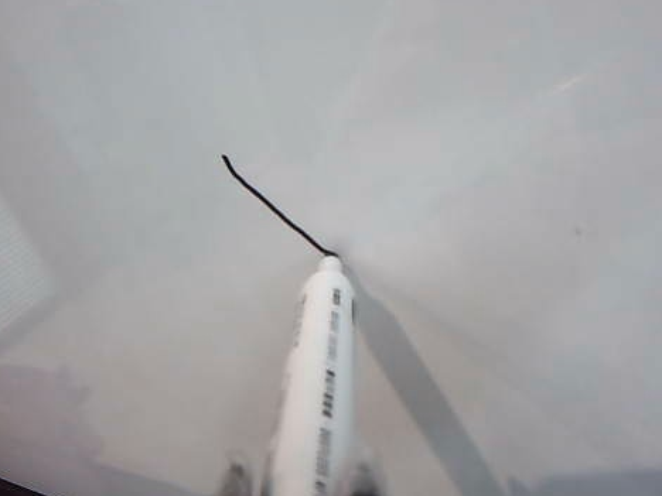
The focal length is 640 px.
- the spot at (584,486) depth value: 7 in
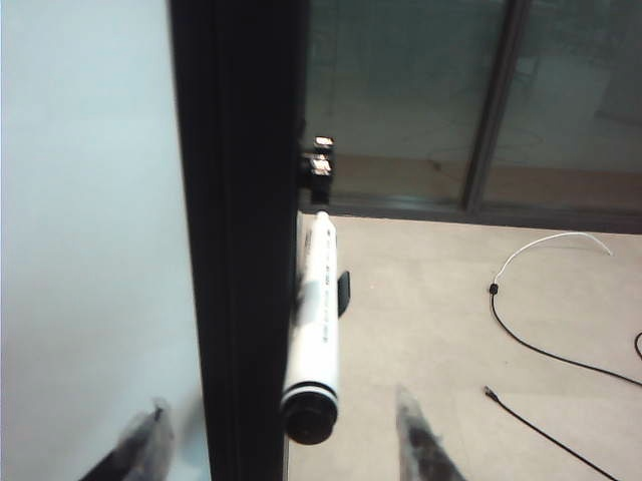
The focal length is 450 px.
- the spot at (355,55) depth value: 63 in
